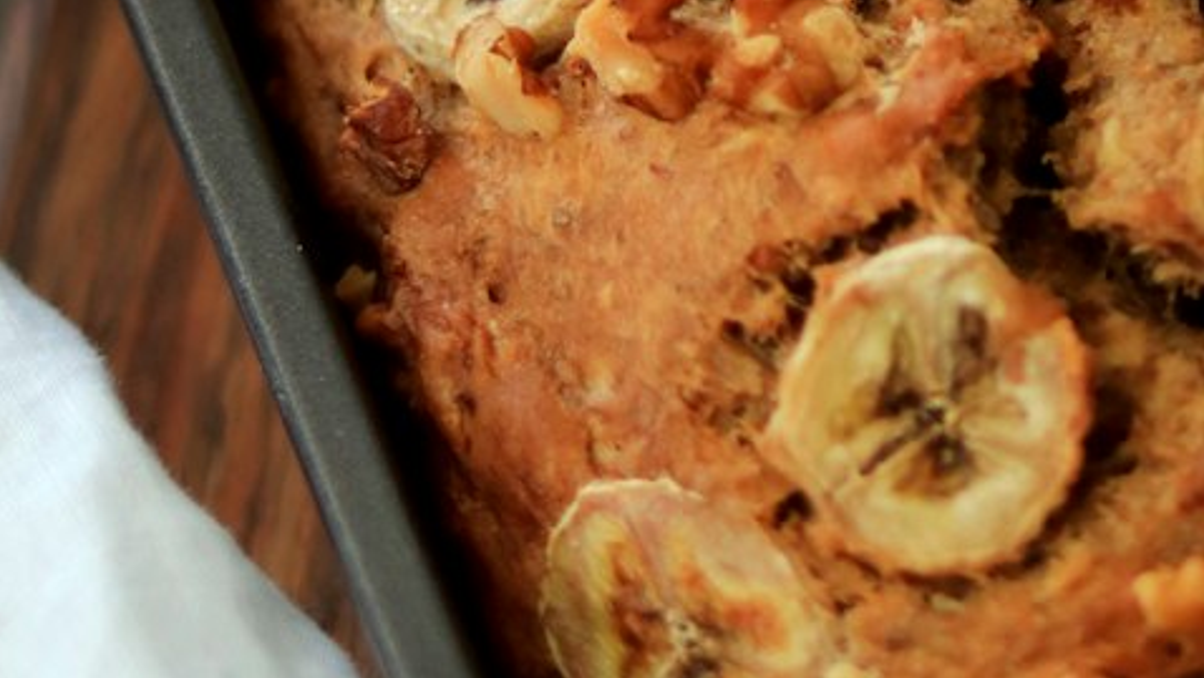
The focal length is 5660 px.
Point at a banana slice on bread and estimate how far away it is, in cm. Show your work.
Position in the image: (935, 404)
Edge pixels: (920, 238), (950, 568)
Span in the image = √((950 - 920)² + (568 - 238)²) = 331 px
Actual span ≈ 2.6 cm
Distance from the camera = focal length · actual span / span in the image = 5660 · 2.6 / 331 = 44.5 cm
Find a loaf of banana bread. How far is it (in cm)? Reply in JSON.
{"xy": [938, 64], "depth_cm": 45.0}
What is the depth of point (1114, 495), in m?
0.440
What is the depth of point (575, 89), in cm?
46.1
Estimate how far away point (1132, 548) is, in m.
0.439
